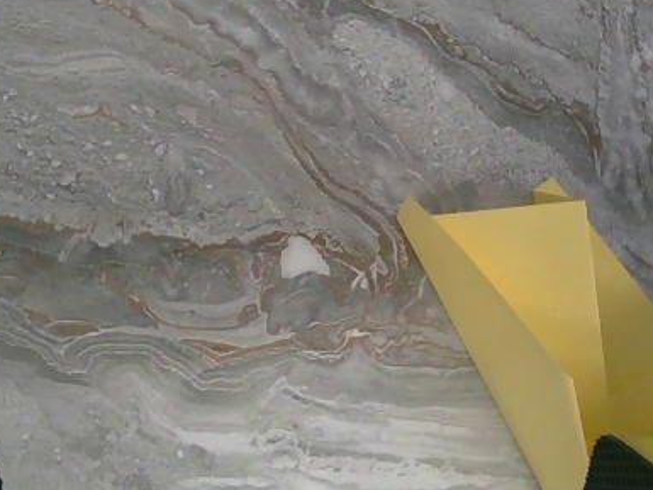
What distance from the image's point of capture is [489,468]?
28.3 centimetres

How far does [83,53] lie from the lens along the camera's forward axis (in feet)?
0.851

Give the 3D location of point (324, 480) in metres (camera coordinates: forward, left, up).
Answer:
(0.250, 0.001, -0.088)

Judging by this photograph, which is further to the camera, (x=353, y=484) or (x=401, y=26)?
(x=401, y=26)

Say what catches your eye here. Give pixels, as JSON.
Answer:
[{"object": "plane", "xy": [546, 309]}]

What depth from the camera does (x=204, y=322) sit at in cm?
24.8

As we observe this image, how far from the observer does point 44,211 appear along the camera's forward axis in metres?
0.234

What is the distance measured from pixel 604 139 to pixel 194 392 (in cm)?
27.2

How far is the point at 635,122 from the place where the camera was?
39.7cm

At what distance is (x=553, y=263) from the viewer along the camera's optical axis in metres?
0.281

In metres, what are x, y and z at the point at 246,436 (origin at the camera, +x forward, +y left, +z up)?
(0.242, 0.029, -0.070)

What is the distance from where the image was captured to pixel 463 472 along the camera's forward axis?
27.7cm

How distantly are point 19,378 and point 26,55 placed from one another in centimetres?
12.4

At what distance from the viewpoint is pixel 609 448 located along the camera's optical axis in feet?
0.297

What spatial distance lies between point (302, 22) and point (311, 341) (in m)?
0.151

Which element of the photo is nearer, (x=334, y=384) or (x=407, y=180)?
(x=334, y=384)

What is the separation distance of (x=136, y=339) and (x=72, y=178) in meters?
0.065

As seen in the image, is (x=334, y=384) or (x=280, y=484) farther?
(x=334, y=384)
